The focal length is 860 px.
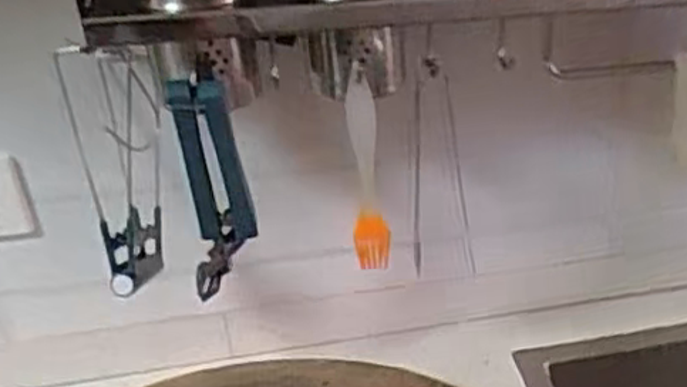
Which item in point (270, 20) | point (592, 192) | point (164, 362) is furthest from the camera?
point (164, 362)

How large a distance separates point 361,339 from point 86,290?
26.7 cm

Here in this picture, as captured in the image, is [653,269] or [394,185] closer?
[394,185]

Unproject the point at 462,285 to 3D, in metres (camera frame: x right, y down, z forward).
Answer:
(0.125, 0.096, 0.897)

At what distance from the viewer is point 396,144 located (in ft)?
2.399

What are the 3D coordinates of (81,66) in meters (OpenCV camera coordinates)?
(-0.186, -0.091, 0.687)

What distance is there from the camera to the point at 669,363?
85.9 centimetres

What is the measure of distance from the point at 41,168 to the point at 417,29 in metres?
0.356

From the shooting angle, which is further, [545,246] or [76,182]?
[545,246]

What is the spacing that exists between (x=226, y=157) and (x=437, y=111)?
0.528 feet

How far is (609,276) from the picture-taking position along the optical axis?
0.909m

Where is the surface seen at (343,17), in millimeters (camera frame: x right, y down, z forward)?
(2, -117, 600)

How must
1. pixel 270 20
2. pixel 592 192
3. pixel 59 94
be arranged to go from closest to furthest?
pixel 270 20
pixel 59 94
pixel 592 192

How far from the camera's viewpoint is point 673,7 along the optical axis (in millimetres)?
607

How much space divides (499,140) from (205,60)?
10.16 inches

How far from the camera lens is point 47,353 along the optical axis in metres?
0.895

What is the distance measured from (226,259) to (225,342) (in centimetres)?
23.9

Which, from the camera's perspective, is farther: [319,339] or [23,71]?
[319,339]

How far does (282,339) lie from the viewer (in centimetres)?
89.7

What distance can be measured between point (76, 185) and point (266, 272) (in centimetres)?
19.4

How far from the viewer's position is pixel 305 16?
613 millimetres

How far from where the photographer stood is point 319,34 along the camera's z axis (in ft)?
2.077

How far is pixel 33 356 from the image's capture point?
896 mm
